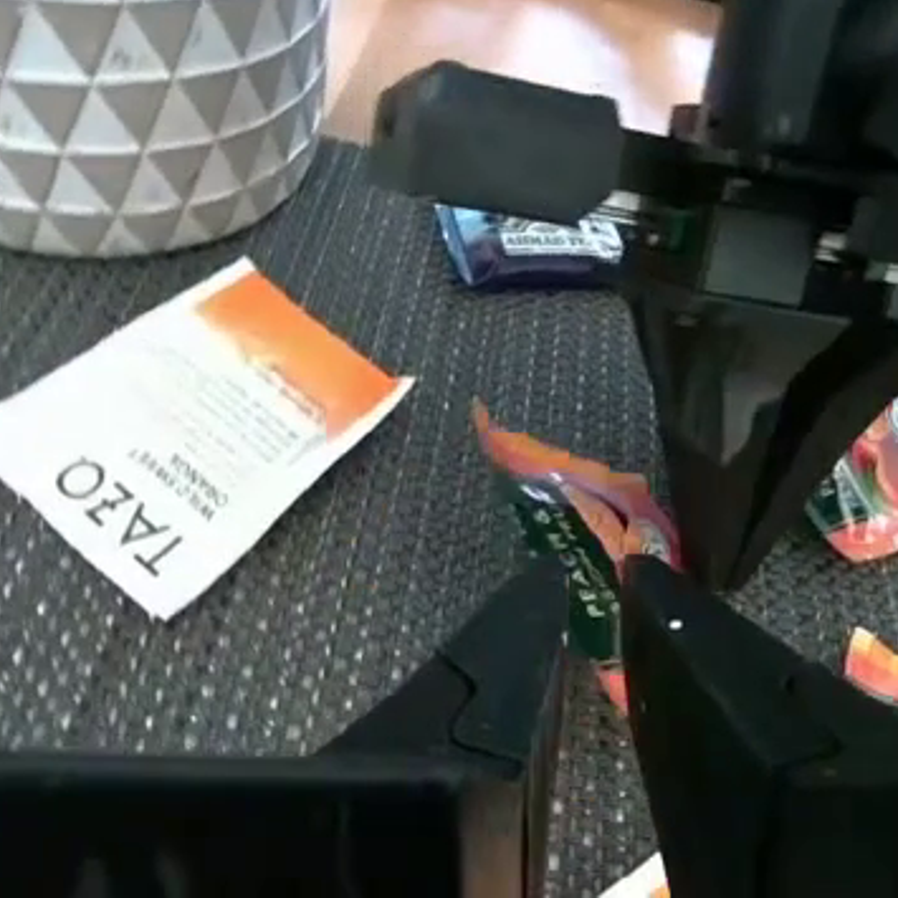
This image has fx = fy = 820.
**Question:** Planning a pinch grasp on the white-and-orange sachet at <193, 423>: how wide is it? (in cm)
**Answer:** approximately 8.3 cm

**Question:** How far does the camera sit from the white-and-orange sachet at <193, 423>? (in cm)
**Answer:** approximately 19.7 cm

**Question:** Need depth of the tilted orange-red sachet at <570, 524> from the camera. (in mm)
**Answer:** approximately 187 mm

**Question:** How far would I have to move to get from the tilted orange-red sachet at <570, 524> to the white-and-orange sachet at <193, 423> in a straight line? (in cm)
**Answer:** approximately 9.3 cm

